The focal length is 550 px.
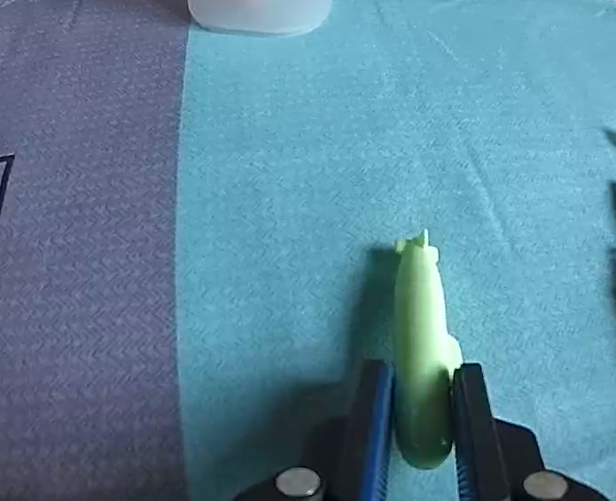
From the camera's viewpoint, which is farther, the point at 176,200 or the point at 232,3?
the point at 232,3

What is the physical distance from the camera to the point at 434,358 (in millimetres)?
122

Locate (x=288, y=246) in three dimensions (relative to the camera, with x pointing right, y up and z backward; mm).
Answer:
(-6, 1, -160)

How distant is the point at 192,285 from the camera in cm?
15.1

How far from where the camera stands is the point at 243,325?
14.4 cm

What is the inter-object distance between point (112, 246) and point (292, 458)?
0.08 m

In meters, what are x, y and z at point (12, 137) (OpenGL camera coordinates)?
(-0.112, 0.040, -0.179)

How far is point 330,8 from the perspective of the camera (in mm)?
235

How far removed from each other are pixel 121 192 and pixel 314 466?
0.11m

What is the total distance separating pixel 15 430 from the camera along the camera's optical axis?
122mm

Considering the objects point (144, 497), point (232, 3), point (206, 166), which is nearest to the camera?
point (144, 497)

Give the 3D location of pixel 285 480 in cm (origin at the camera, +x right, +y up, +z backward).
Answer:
(-0.5, -3.7, -8.3)

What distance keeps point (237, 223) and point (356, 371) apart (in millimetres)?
58

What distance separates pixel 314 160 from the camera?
0.18m

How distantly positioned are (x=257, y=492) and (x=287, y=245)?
0.293 feet

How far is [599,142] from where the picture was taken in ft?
0.65

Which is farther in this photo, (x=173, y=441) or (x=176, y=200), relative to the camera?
(x=176, y=200)

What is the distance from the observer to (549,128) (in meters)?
0.20

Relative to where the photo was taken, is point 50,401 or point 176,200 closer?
point 50,401

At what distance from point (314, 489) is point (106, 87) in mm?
173

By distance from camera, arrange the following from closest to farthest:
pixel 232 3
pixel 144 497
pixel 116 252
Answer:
1. pixel 144 497
2. pixel 116 252
3. pixel 232 3

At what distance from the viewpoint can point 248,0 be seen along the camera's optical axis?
0.21 m

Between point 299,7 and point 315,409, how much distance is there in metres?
0.16
